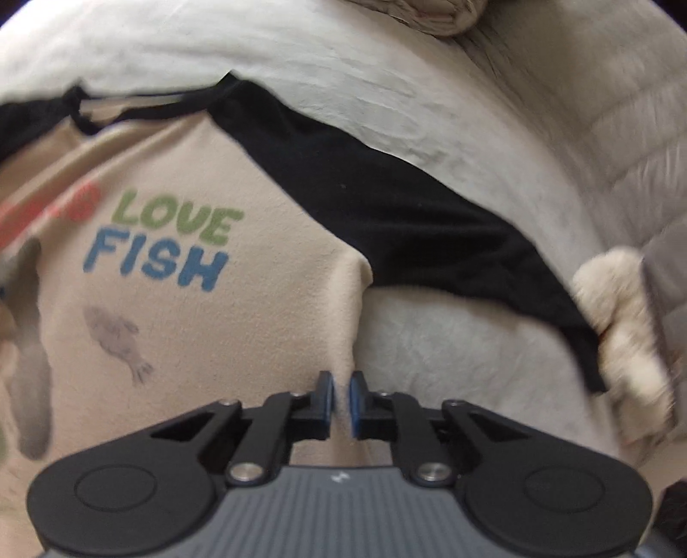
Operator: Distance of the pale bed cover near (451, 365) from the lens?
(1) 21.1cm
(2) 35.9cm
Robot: 1
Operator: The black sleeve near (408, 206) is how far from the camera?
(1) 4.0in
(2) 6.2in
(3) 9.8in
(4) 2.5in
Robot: 3
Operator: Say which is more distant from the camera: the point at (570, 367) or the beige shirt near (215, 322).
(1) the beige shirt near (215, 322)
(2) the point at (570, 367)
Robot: 2
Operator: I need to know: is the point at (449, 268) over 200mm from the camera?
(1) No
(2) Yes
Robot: 2
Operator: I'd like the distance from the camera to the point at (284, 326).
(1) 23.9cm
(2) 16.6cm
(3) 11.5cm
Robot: 2
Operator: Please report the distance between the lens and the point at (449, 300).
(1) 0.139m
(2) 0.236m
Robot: 2
